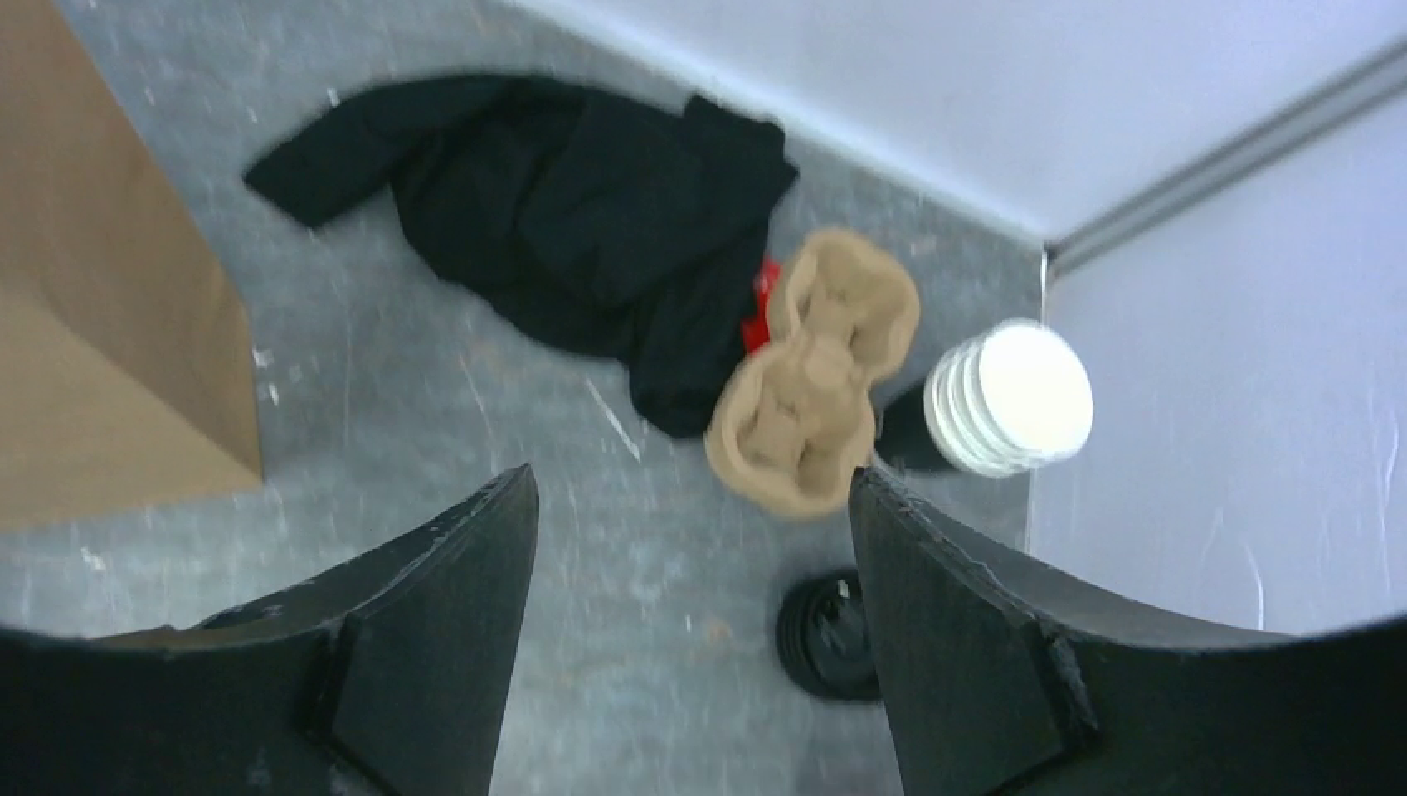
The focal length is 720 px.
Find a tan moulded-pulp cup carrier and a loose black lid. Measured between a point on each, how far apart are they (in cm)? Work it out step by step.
Tan moulded-pulp cup carrier: pixel (813, 373), depth ~ 50.2 cm
Loose black lid: pixel (830, 639), depth ~ 48.8 cm
Offset across the image ~ 18.2 cm
Depth offset = 50.2 - 48.8 = 1.4 cm
Distance = sqrt(offset across the image**2 + depth offset**2) = sqrt(18.2**2 + 1.4**2) = 18.3 cm
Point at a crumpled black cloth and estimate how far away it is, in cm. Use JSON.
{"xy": [564, 199], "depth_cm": 48.4}
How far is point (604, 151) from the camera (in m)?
0.49
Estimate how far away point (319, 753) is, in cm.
6.5
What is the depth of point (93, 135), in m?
0.24
